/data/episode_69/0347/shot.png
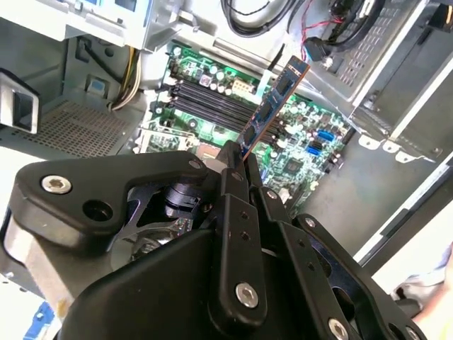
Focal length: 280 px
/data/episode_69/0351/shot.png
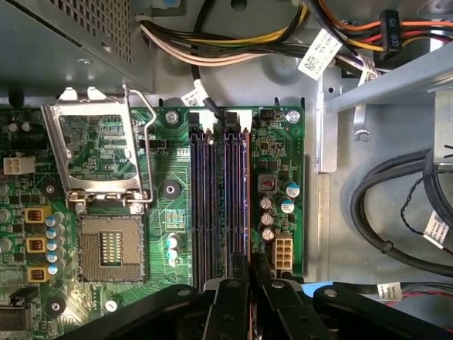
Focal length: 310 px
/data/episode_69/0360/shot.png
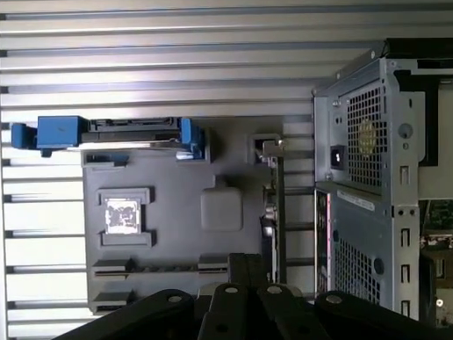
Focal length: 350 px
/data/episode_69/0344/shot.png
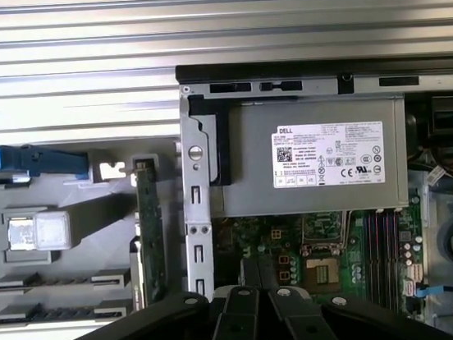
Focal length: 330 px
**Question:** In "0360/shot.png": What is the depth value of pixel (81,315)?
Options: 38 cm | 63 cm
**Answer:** 38 cm

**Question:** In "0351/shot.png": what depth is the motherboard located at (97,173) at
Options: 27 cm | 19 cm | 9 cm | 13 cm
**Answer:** 19 cm

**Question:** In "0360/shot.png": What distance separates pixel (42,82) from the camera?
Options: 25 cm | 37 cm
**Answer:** 37 cm

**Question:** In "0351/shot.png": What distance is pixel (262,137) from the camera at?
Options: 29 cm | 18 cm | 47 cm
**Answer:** 18 cm

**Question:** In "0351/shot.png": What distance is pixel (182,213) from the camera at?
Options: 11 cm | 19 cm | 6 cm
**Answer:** 19 cm

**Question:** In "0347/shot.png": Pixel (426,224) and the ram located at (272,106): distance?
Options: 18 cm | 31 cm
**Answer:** 18 cm

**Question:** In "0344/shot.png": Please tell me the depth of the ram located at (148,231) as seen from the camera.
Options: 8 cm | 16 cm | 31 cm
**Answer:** 31 cm

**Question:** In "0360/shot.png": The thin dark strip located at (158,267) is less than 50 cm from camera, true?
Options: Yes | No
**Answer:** Yes

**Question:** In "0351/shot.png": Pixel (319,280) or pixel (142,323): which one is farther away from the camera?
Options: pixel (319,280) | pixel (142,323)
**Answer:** pixel (319,280)

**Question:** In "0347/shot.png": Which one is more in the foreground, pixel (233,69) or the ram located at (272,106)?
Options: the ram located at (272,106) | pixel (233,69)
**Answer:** the ram located at (272,106)

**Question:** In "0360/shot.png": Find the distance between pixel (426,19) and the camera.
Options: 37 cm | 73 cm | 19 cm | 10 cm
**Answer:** 37 cm

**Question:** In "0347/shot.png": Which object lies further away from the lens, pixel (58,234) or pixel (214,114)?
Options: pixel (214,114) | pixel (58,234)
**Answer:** pixel (214,114)

